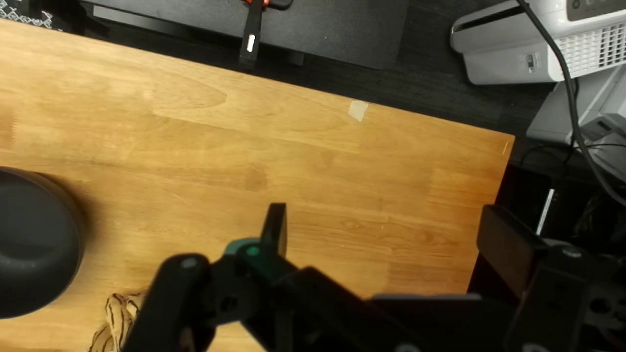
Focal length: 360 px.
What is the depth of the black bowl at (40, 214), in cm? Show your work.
Actual size ≈ 14.8 cm
Opposite edges: (41, 176), (41, 307)
Apparent size = 307 - 176 = 131 px
Distance = focal length * actual size / apparent size = 360 * 14.8 / 131 = 40.7 cm
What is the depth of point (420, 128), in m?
0.502
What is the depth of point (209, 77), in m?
0.436
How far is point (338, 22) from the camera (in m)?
0.492
